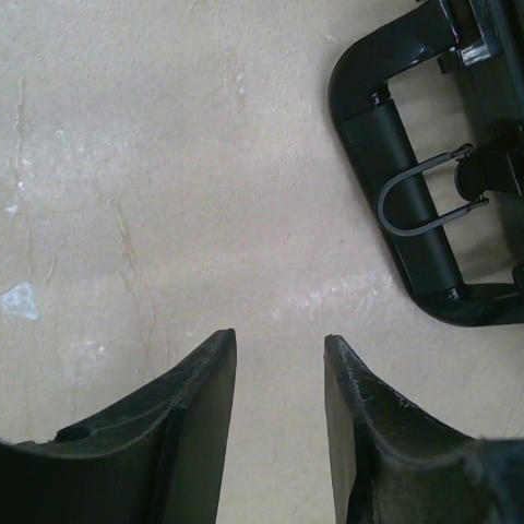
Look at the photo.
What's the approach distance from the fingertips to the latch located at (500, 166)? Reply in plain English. Measured along the approach axis, the fingertips are short of the latch located at (500, 166) by 7 centimetres.
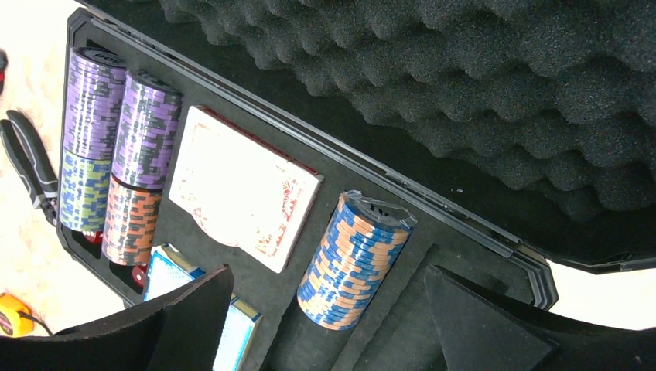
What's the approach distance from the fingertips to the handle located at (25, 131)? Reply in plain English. Measured along the approach axis, the fingertips are short of the handle located at (25, 131) by 23 centimetres.
